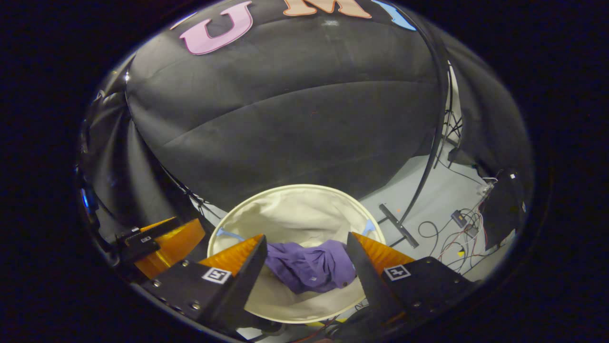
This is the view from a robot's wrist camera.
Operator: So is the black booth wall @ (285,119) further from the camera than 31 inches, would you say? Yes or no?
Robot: no
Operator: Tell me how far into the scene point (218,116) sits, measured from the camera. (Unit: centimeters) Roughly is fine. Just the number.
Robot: 41
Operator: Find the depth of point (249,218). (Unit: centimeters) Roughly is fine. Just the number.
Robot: 37
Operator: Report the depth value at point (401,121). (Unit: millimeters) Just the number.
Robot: 531
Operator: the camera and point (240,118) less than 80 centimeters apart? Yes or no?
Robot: yes
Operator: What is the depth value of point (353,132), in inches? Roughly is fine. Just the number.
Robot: 21
